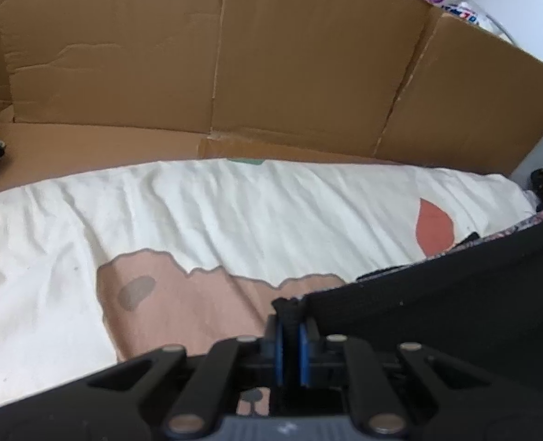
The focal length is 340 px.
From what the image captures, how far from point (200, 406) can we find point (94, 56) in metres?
0.407

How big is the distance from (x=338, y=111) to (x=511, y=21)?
339mm

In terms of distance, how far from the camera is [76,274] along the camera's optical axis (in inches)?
8.97

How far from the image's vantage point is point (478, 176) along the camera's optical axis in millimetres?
389

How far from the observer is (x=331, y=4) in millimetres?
291

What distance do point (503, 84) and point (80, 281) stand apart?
46.3 centimetres

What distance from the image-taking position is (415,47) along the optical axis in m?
0.307

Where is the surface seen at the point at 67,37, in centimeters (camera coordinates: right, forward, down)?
(-24.3, 30.9, -22.0)

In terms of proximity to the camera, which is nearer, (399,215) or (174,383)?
(174,383)

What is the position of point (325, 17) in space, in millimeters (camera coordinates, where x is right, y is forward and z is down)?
(52, 301, -208)

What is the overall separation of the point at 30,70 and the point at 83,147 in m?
0.142

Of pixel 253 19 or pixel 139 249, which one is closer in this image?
pixel 139 249

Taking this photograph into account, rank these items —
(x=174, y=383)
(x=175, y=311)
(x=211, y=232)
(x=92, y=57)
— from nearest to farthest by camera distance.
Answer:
(x=174, y=383) → (x=175, y=311) → (x=211, y=232) → (x=92, y=57)

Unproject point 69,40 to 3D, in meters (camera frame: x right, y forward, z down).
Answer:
(-0.242, 0.313, -0.217)

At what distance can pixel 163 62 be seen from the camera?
0.345 meters

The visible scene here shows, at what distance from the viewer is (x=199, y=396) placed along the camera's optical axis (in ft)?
0.217

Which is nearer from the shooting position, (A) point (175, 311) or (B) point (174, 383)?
(B) point (174, 383)

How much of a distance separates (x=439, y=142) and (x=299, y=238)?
0.247 m

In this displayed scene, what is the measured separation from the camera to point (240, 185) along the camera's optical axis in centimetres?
32.6

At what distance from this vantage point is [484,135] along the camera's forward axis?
376 millimetres

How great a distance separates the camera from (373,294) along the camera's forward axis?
168 millimetres

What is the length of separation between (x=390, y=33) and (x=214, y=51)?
187 mm

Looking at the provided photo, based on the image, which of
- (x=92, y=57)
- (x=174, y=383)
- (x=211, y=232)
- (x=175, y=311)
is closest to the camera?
(x=174, y=383)
